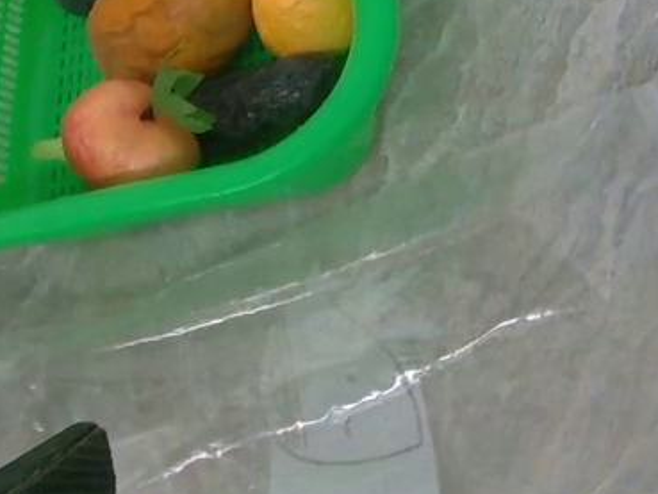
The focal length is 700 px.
Operator: If the camera turned away from the red fruit at 116,132 by mistake, from which edge of the view would the red fruit at 116,132 leave, right or left?
Robot: Left.
Operator: If this photo were rotated 360 degrees, which side would the red fruit at 116,132 be on, right or left?
Robot: Left.
